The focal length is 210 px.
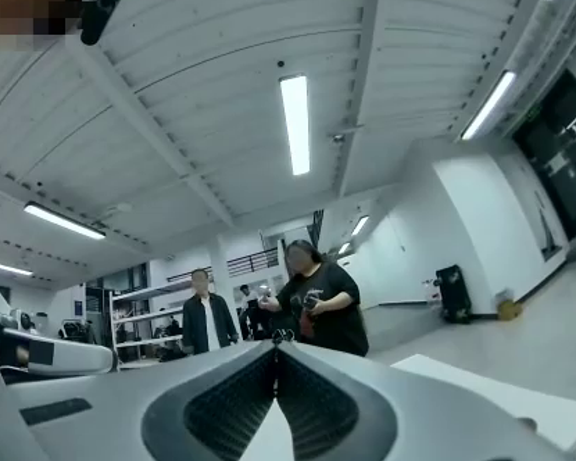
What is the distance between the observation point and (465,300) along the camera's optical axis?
2.43m

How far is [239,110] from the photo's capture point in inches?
73.94

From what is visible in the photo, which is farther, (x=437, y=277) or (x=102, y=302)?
(x=102, y=302)

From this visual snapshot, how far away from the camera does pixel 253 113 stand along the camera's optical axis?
6.416ft

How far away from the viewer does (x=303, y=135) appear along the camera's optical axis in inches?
73.53

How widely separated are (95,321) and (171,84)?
7132 mm

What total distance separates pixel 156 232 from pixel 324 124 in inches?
132.55

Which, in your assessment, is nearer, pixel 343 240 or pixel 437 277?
pixel 437 277

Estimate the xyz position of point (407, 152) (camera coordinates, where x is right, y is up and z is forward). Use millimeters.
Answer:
(1996, 1320, 3177)

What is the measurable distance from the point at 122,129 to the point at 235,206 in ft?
6.94

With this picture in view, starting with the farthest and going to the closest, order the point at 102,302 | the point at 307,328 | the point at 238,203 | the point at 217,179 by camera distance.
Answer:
the point at 102,302
the point at 238,203
the point at 217,179
the point at 307,328

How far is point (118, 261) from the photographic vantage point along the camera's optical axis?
384.9cm

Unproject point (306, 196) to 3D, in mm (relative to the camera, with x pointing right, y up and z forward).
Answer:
(330, 622, 3796)

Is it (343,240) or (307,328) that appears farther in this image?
(343,240)

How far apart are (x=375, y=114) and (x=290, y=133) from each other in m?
1.30

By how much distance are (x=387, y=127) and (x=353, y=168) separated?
2.997 feet

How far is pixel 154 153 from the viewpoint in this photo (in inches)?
78.16

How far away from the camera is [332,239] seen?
5206mm

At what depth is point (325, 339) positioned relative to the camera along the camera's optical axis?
130.0 centimetres

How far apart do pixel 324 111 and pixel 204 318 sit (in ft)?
8.03

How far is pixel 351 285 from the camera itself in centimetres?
135.9

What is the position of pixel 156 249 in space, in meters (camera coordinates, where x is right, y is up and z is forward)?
(-2.659, -0.359, 3.760)

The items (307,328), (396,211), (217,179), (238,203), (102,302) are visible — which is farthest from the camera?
(102,302)
